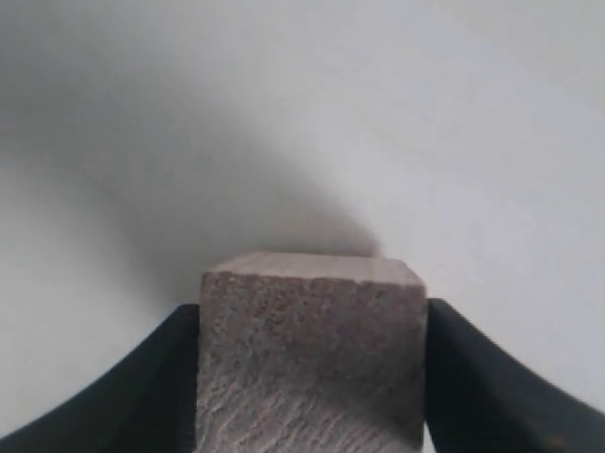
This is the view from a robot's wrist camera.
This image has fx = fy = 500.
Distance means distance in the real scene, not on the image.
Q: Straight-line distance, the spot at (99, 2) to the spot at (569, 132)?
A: 16.0 centimetres
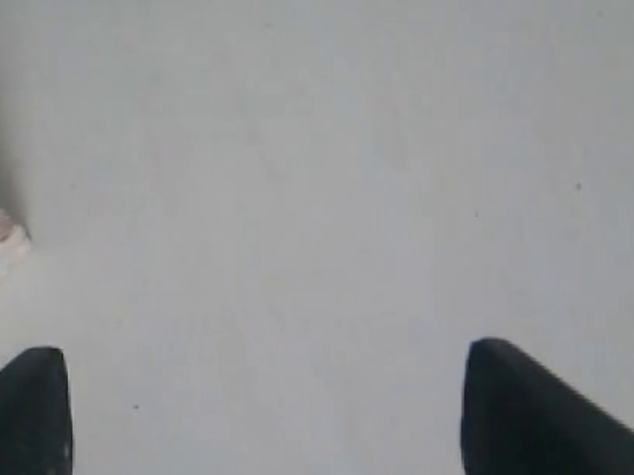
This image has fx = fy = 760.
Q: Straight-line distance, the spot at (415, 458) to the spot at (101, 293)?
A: 11.5 centimetres
